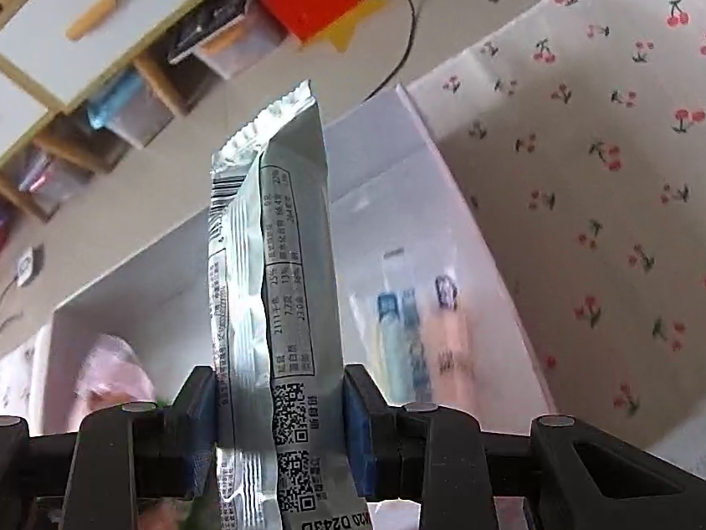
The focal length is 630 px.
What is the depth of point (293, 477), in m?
0.116
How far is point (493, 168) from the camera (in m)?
0.286
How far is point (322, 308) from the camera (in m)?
0.133
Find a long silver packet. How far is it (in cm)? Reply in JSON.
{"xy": [284, 477], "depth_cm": 11.6}
